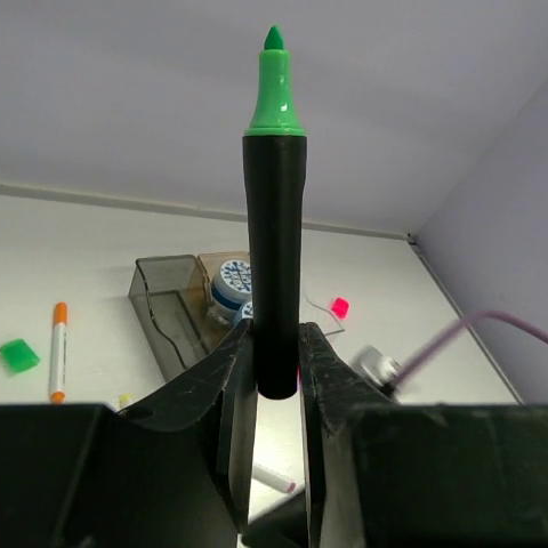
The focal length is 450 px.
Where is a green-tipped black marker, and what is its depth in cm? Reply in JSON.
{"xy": [274, 142], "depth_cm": 10.6}
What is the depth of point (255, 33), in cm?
58.4
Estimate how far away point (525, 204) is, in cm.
86.4
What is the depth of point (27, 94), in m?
0.542
